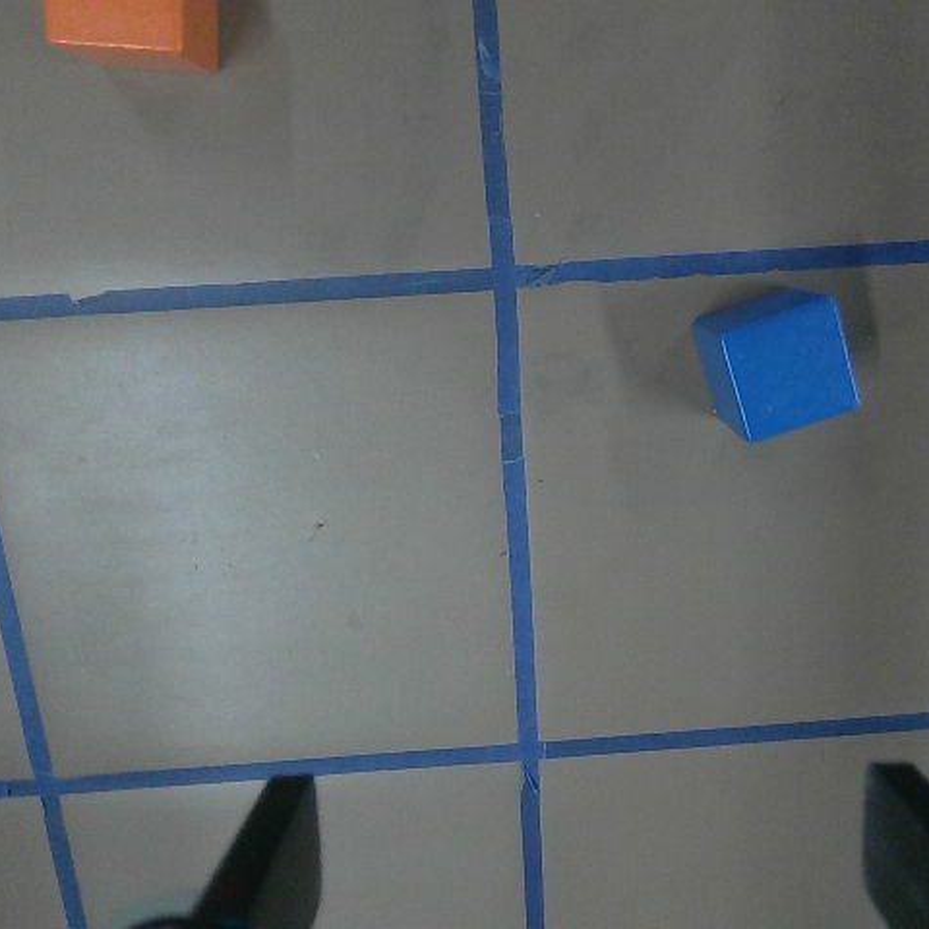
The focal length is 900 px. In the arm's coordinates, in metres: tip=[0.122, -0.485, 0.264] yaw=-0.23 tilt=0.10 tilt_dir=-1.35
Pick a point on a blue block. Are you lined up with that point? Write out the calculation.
Blue block: at (775, 357)
Spot straight below the gripper: (521, 476)
Offset right in the picture ≈ 0.102 m
Offset up in the picture ≈ 0.058 m
Picture right, in the arm's axes = (cos(yaw), sin(yaw)) = (cos(-0.23), sin(-0.23)) = (0.974, -0.228)
Picture up, in the arm's axes = (-sin(yaw), cos(yaw)) = (0.228, 0.974)
Move = offset right × picture right + offset up × picture up = 0.102 × (0.974, -0.228) + 0.058 × (0.228, 0.974) = (0.113, 0.033) m
Target = tip + move = (0.122, -0.485) + (0.113, 0.033) = (0.235, -0.452) m
Length of the move = √(0.113² + 0.033²) = 0.118 m
Lined up (within 0.02 m)? 0.118 ≥ 0.02, so no
